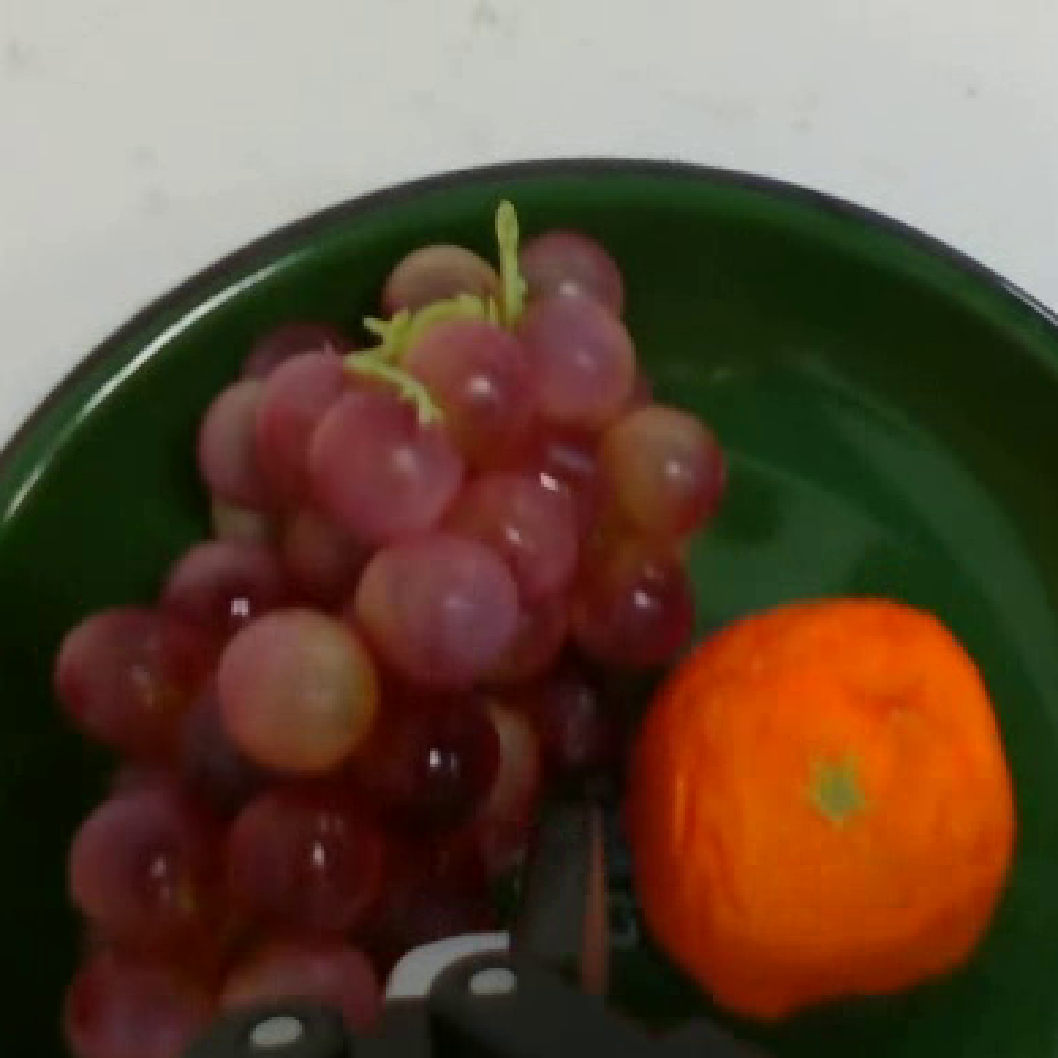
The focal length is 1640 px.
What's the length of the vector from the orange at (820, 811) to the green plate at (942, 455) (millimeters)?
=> About 88mm
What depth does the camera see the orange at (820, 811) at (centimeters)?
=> About 23.0cm
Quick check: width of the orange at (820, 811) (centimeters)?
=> About 5.7cm
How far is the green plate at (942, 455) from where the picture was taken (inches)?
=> About 11.5in
